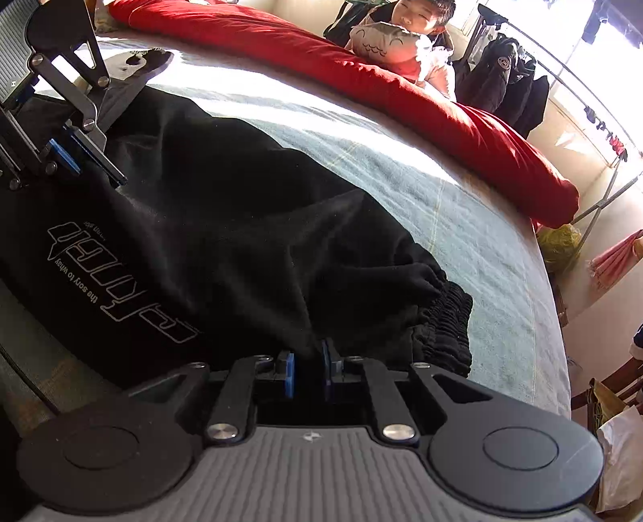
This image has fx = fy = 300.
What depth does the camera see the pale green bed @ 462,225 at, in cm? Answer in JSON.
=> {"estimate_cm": 38.2}
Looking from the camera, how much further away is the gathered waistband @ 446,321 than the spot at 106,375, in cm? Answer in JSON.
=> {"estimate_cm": 5.0}
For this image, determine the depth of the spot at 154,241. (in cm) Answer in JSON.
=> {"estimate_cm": 14.3}
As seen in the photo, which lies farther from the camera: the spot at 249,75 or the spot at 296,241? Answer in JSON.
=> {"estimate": "spot at 249,75"}
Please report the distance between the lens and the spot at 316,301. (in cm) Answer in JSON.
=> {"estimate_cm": 16.1}
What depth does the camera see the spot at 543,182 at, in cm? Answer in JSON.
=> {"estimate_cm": 55.4}
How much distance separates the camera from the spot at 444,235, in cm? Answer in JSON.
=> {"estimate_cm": 34.0}
